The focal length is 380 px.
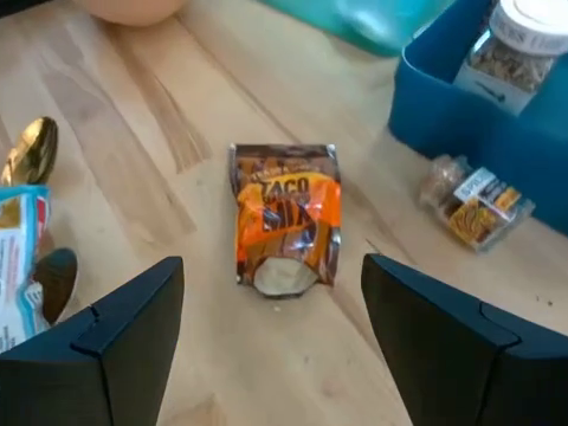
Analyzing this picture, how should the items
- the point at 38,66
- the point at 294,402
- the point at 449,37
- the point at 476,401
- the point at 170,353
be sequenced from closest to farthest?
1. the point at 476,401
2. the point at 170,353
3. the point at 294,402
4. the point at 449,37
5. the point at 38,66

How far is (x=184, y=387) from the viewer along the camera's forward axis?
0.21 meters

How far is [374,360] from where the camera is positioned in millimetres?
222

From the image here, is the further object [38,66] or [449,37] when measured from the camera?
[38,66]

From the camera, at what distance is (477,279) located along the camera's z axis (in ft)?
0.82

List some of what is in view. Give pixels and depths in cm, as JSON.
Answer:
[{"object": "taco packet", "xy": [284, 215], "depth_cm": 24.0}]

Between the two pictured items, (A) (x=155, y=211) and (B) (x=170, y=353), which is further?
(A) (x=155, y=211)

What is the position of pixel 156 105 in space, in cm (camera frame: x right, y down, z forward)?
(-10.6, -9.0, 31.3)

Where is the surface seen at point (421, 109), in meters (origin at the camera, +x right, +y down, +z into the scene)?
(0.091, -0.069, 0.265)

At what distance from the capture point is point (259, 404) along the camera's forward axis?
0.21m

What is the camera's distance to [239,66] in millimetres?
341

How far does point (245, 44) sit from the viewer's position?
356 mm

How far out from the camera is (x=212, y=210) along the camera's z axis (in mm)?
265

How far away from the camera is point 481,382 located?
6.5cm

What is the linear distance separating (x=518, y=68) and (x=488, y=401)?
21.3 cm

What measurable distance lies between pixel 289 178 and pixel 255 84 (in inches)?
4.22

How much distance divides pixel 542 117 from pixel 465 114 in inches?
4.69

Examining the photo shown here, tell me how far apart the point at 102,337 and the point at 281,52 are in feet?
1.11
